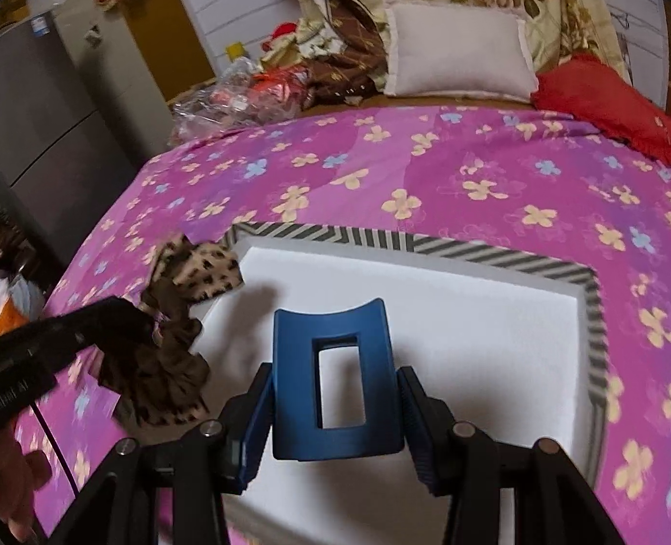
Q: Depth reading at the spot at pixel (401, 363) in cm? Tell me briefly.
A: Its depth is about 19.0 centimeters.
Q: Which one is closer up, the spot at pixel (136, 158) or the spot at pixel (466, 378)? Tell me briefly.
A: That would be the spot at pixel (466, 378).
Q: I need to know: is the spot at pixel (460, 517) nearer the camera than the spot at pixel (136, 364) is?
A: Yes
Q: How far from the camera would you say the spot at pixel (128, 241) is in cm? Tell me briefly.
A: It's about 45.0 centimeters away.
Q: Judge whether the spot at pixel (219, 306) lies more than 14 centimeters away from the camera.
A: Yes
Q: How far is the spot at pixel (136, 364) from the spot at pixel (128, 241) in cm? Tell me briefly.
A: They're about 43.1 centimeters apart.
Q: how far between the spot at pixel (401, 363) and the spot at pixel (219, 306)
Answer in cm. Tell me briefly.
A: That's roughly 17.8 centimeters.
